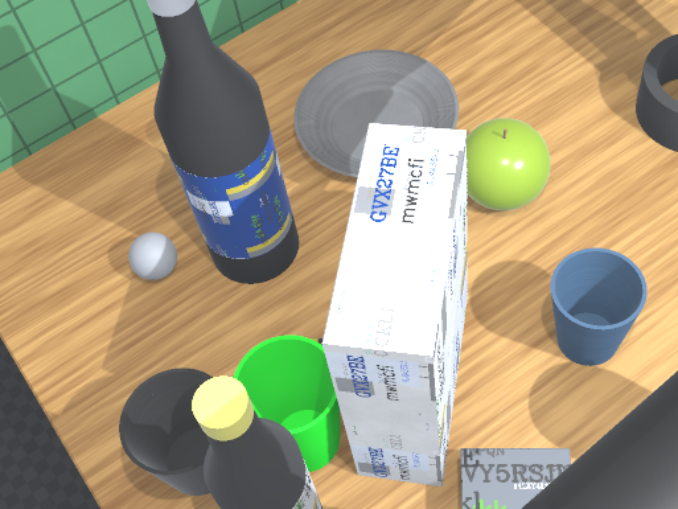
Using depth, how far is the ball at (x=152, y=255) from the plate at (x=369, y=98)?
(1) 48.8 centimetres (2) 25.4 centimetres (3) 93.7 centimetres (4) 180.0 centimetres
(2)
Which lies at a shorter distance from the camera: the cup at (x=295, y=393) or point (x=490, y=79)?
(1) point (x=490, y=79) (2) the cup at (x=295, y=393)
(2)
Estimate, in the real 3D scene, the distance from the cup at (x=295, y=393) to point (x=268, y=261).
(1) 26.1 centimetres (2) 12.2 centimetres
(2)
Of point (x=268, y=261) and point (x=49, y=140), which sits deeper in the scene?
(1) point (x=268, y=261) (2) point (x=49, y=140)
(2)
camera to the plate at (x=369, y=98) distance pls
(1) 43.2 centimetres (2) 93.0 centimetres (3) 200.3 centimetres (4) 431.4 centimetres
(2)
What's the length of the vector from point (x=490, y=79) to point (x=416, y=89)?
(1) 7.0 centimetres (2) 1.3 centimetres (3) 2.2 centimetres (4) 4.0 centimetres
(1)
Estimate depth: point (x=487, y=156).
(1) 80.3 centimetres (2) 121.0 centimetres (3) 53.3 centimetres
(1)
